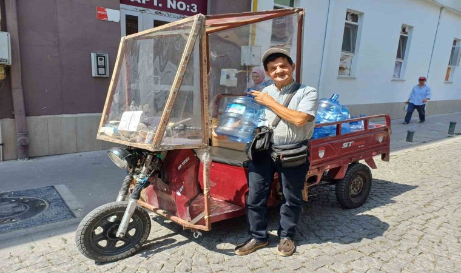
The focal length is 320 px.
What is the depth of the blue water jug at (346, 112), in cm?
446.5
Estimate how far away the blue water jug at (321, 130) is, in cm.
379.7
